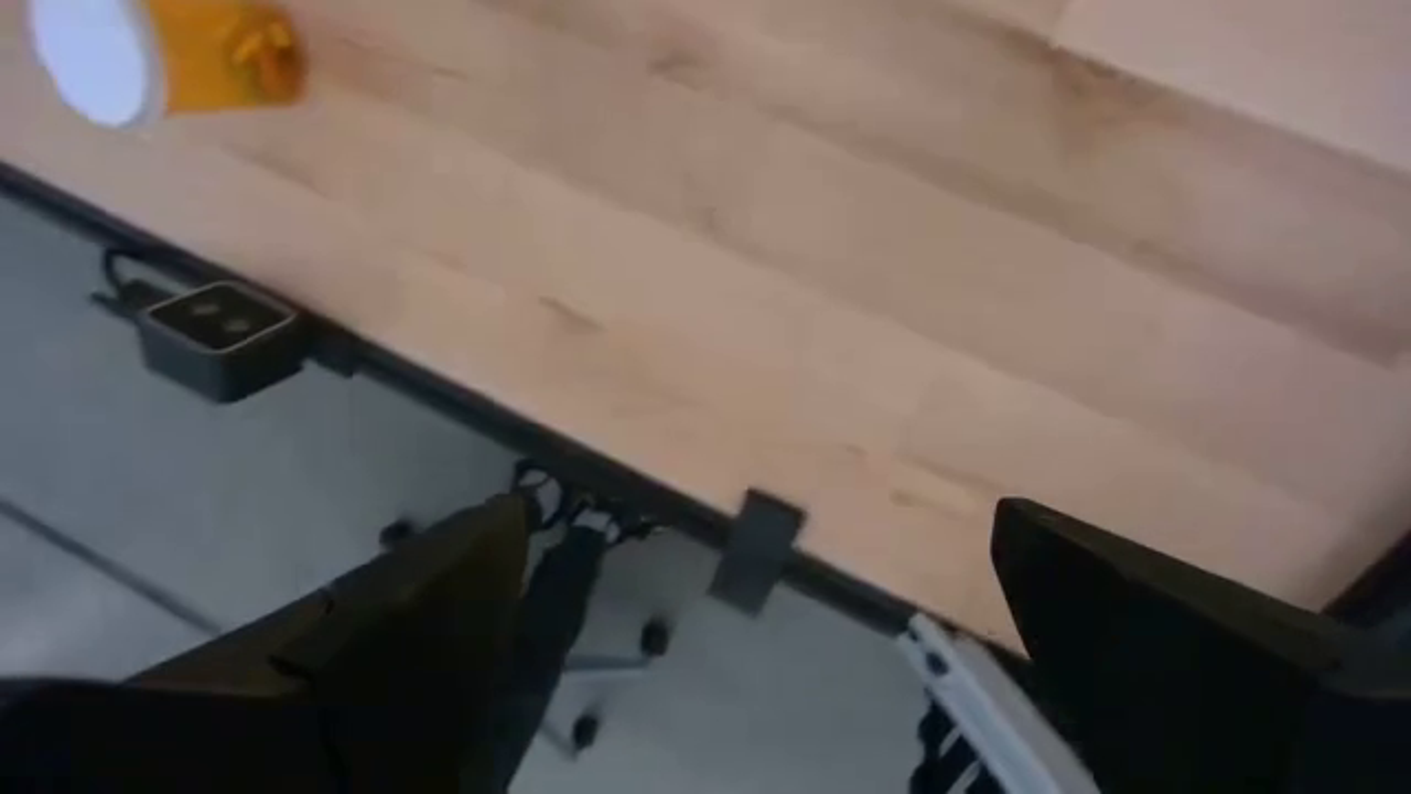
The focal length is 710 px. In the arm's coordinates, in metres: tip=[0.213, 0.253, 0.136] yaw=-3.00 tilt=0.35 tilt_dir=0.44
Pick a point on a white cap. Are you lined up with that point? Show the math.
White cap: pixel (95, 36)
Going straight down, the gripper lands at: (884, 267)
Error right in the image ≈ -0.241 m
Error up in the image ≈ 0.069 m
Image right, in the arm's axes = (cos(yaw), sin(yaw)) = (cos(-3.00), sin(-3.00)) = (-0.990, -0.141)
Image up, in the arm's axes = (-sin(yaw), cos(yaw)) = (0.141, -0.990)
Move = error right × image right + error up × image up = -0.241 × (-0.990, -0.141) + 0.069 × (0.141, -0.990) = (0.248, -0.034) m
Target = tip + move = (0.213, 0.253) + (0.248, -0.034) = (0.461, 0.219) m
Distance to move = √(0.248² + (-0.034)²) = 0.250 m
Lined up (within 0.02 m)? 0.250 ≥ 0.02, so no
